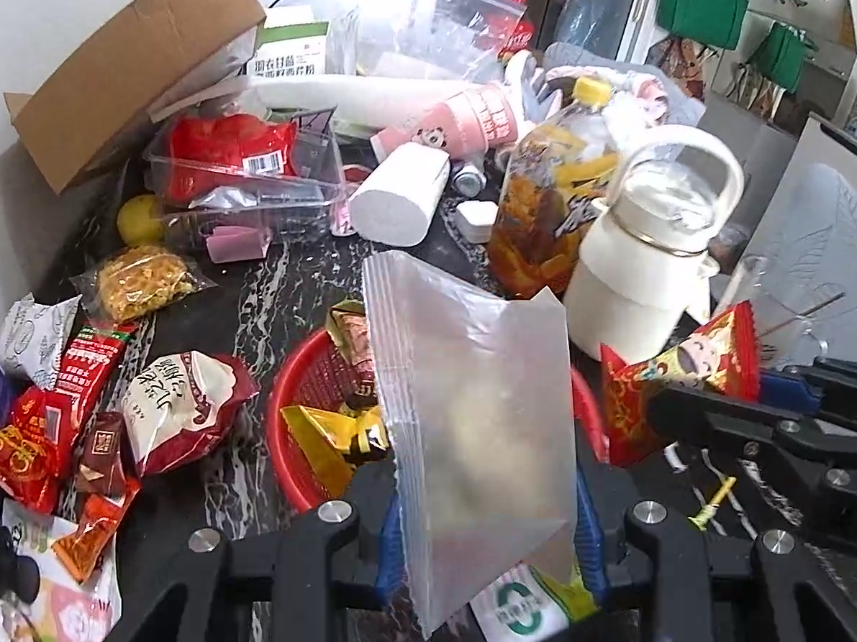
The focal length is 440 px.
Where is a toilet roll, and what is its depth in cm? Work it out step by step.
Position in the image: (395, 203)
Edges: (366, 179), (436, 207)
Size in pixels = sqrt((436 - 366)^2 + (207 - 179)^2) = 75 px
Physical size ≈ 7.4 cm
Depth = focal length * physical size / size in pixels = 440 * 7.4 / 75 = 43.4 cm
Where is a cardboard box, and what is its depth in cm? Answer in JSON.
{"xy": [187, 34], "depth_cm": 23.3}
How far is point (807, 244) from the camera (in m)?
0.573
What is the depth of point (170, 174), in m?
0.310
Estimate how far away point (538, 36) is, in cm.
257.5
